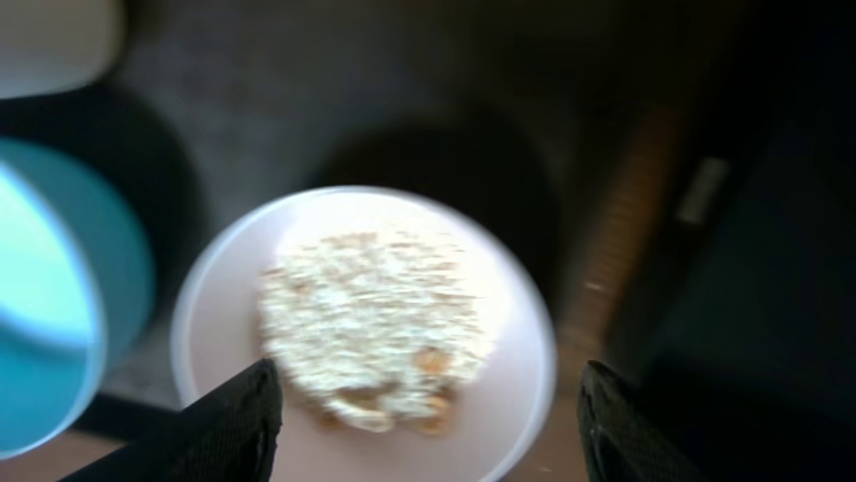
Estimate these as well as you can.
<question>Q: in the gripper's own frame, how should the end effector translate to align with the light blue bowl located at (75, 256)? Report lengths in millimetres. Format: JSON Use signs: + is right and down.</question>
<answer>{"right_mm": -107, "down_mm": -12}</answer>
<question>Does the TCP fall short of the light blue bowl located at (75, 256) after 92 mm along its heading? Format: JSON</question>
<answer>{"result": false}</answer>
